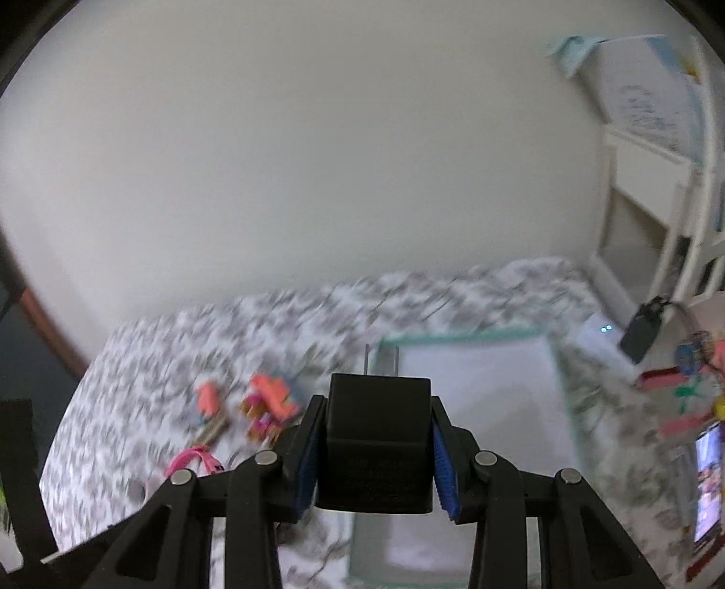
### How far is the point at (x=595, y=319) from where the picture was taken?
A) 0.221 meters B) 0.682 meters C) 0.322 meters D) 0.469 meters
C) 0.322 meters

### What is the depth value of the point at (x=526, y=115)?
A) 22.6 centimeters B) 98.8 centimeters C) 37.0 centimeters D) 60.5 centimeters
C) 37.0 centimeters

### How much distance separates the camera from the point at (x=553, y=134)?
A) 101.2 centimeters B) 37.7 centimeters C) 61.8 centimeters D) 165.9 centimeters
B) 37.7 centimeters

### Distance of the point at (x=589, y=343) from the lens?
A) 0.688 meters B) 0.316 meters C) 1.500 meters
B) 0.316 meters

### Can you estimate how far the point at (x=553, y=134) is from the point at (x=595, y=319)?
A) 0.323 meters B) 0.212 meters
A) 0.323 meters

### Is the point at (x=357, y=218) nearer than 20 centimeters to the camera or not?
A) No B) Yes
A) No

